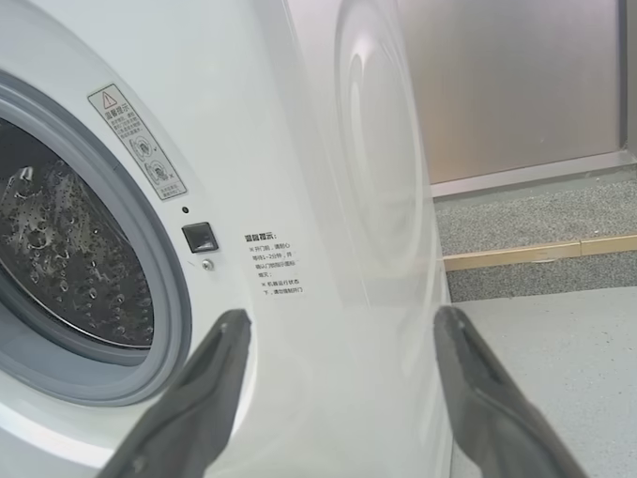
Give me the depth of the point at x=186, y=428.
Roughly 0.076 m.

Next: depth of the point at x=423, y=93 minus depth of the point at x=589, y=218.
Roughly 0.191 m.

What distance is the point at x=204, y=78 from the camera at?
Roughly 0.272 m.

Please tell me the depth of the point at x=204, y=144 as seen from the camera.
Roughly 0.291 m.

Can you tell how far the point at x=4, y=364 is from the camera?
Roughly 0.502 m.

From this vantage point, how far off is the point at x=98, y=179?
Roughly 0.344 m.

